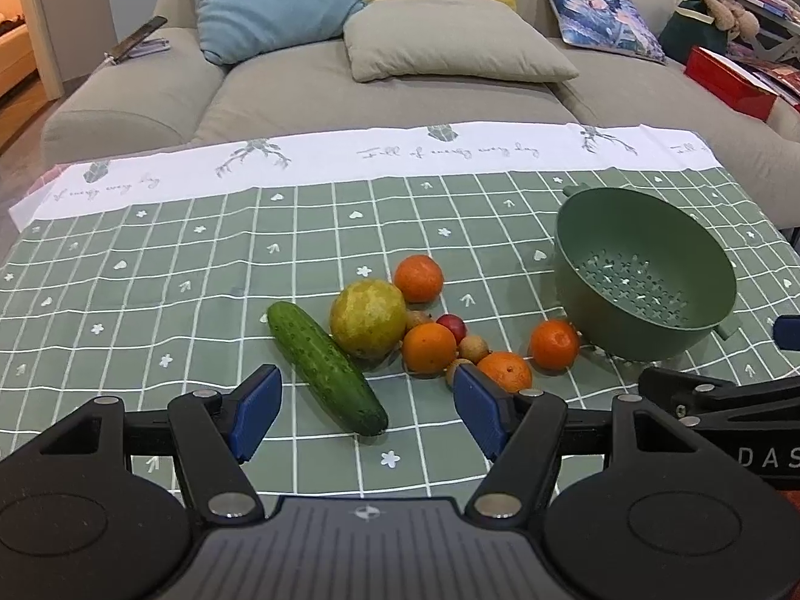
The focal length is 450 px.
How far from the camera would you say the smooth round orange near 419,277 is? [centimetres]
40.7 cm.
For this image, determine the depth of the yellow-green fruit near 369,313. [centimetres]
35.1 cm.
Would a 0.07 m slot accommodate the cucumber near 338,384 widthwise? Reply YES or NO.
YES.
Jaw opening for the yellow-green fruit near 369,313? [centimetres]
6.1 cm.
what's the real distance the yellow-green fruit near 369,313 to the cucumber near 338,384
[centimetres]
6.0 cm.
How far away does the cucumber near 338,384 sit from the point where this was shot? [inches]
13.0 in.
